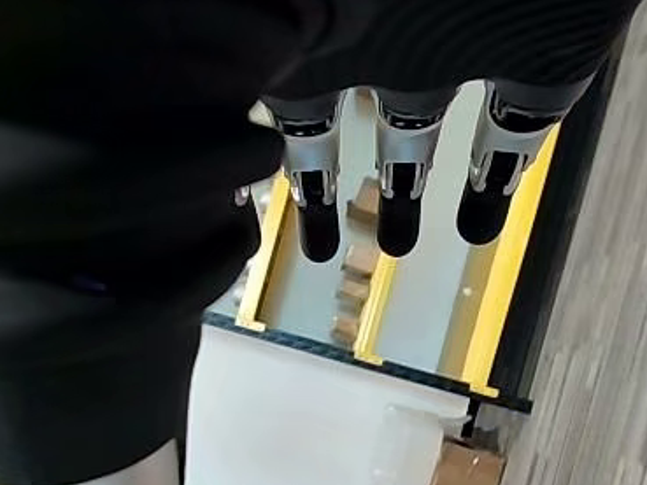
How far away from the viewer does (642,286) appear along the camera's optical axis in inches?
59.05

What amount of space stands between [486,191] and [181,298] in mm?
120

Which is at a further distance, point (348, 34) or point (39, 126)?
point (348, 34)

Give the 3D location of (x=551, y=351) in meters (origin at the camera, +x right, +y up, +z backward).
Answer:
(0.769, -0.365, -1.809)

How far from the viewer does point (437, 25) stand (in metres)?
0.079

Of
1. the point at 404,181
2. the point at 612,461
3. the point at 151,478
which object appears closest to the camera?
the point at 151,478

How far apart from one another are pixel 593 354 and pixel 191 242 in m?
1.769

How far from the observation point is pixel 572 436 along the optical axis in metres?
1.555

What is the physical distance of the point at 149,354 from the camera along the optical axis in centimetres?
6.0

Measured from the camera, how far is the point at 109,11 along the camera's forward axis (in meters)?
0.046

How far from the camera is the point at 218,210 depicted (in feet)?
0.200

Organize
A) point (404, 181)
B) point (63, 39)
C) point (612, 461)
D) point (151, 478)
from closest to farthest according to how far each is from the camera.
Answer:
point (63, 39), point (151, 478), point (404, 181), point (612, 461)

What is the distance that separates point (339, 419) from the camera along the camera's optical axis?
1.997m

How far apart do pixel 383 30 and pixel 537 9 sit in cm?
2.1

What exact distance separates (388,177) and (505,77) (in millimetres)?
78

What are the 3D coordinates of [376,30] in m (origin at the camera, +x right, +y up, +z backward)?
(0.007, 0.027, -0.078)

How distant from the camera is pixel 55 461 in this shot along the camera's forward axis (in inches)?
2.38

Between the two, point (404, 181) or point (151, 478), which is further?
point (404, 181)

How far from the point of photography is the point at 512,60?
0.088 meters

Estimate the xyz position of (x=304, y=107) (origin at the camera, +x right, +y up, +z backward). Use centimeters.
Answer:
(-0.4, 3.1, -13.5)

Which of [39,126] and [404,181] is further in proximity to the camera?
[404,181]

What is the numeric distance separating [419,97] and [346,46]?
53 mm
